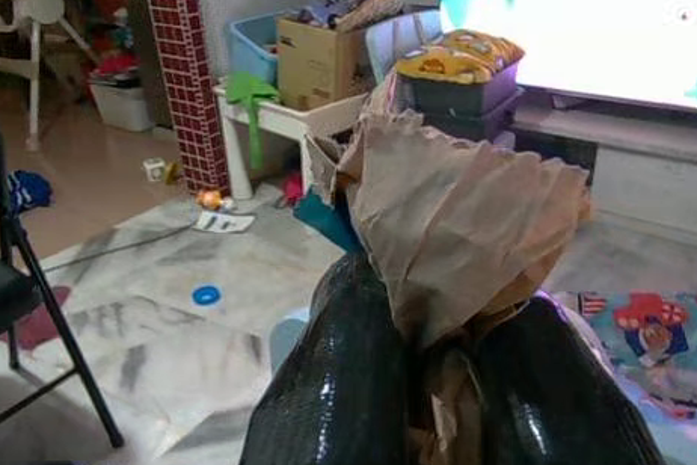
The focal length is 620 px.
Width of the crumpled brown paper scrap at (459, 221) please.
about 2.5 centimetres
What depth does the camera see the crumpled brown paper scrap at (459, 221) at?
about 6.8 centimetres
